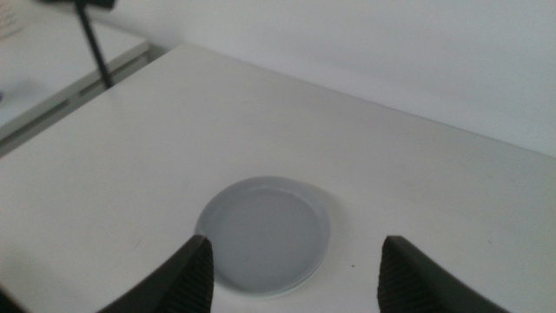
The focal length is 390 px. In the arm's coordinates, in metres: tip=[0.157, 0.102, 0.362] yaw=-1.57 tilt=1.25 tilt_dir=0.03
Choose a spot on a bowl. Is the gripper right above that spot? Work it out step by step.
Bowl: at (264, 234)
Spot straight below the gripper: below the picture
Error right in the picture ≈ -0.055 m
Error up in the picture ≈ 0.286 m
Picture right, in the arm's axes = (cos(yaw), sin(yaw)) = (cos(-1.57), sin(-1.57)) = (0.001, -1.000)
Picture up, in the arm's axes = (-sin(yaw), cos(yaw)) = (1.000, 0.001)
Move = error right × picture right + error up × picture up = -0.055 × (0.001, -1.000) + 0.286 × (1.000, 0.001) = (0.286, 0.055) m
New position = tip + move = (0.157, 0.102) + (0.286, 0.055) = (0.443, 0.157) m
Distance to move = √(0.286² + 0.055²) = 0.291 m
Lined up (within 0.02 m)? 0.291 ≥ 0.02, so no
